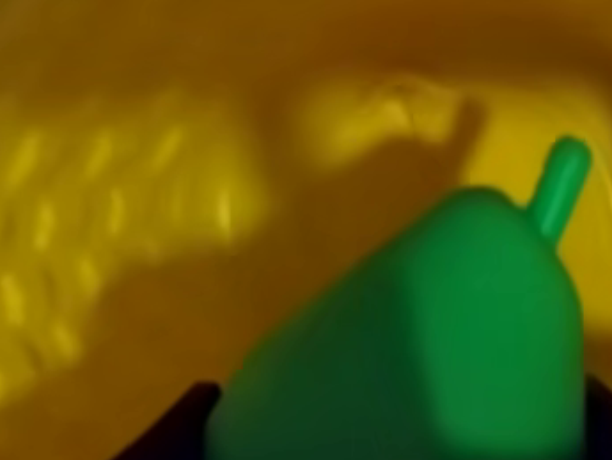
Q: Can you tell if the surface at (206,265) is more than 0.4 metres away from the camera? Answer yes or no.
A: no
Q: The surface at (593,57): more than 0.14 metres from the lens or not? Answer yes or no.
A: yes
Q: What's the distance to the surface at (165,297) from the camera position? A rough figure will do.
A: about 0.19 metres
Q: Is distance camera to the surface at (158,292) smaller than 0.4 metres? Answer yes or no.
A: yes
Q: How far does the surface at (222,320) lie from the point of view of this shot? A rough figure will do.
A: about 0.20 metres
